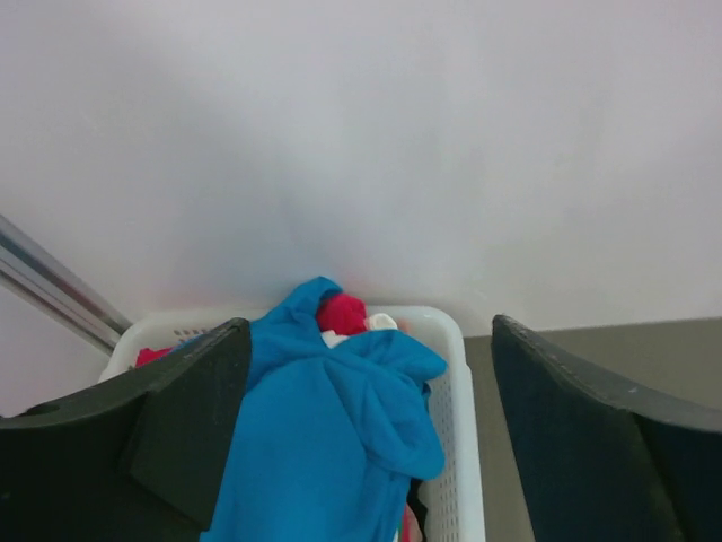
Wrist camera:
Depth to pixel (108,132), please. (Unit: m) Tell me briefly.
Estimated at 0.276m.

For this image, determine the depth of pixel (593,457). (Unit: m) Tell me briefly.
Roughly 0.080m from the viewpoint.

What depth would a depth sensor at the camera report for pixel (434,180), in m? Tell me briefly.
Maybe 0.315m.

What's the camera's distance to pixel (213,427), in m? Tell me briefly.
Somewhere near 0.115m.

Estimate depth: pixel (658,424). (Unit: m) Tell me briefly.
Roughly 0.062m from the viewpoint.

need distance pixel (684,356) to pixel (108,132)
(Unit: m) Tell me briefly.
Roughly 0.557m in a straight line.

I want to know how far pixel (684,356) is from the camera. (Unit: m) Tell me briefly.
Looks like 0.457m.

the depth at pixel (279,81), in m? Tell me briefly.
That's 0.250m.

